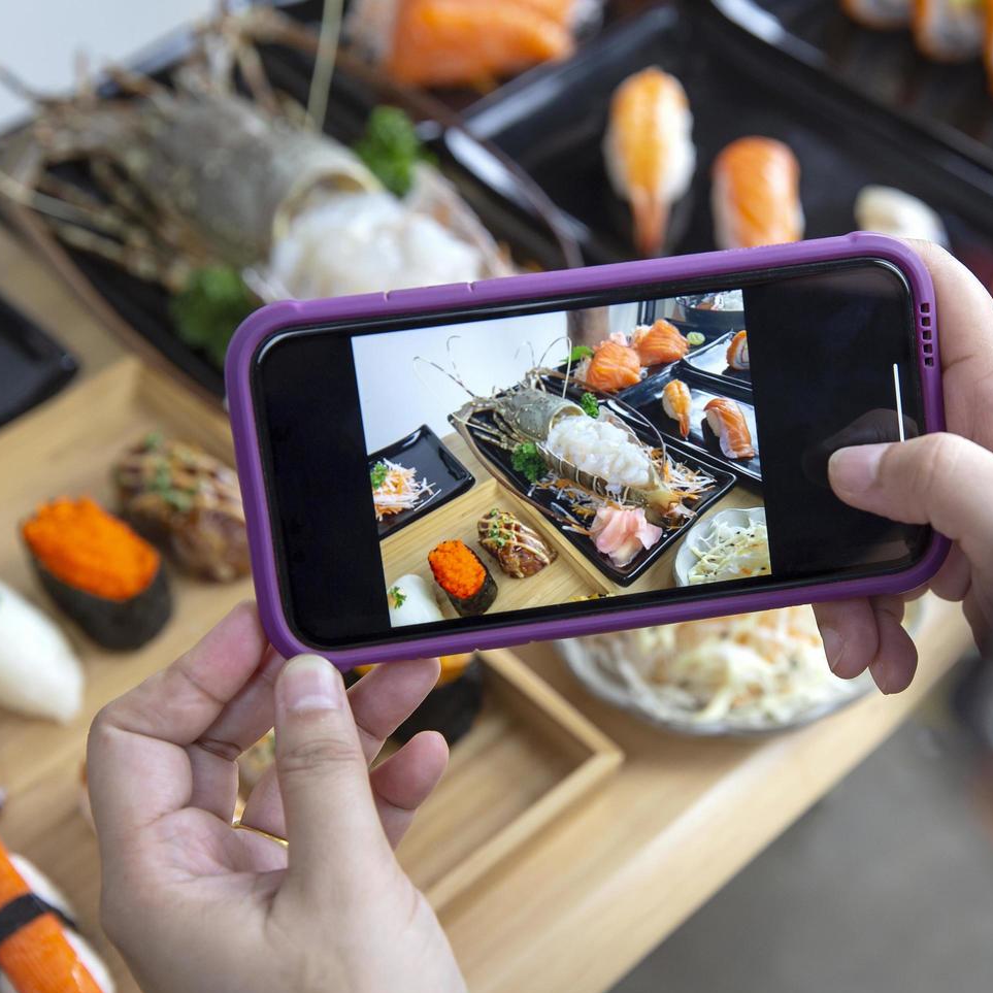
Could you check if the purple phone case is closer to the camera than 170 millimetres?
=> nope
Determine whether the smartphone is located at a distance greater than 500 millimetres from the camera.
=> nope
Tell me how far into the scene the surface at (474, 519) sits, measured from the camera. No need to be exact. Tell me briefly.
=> Maybe 310 millimetres.
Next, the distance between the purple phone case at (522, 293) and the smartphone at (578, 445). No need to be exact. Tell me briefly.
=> Just about 36 millimetres.
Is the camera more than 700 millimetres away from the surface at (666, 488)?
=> nope
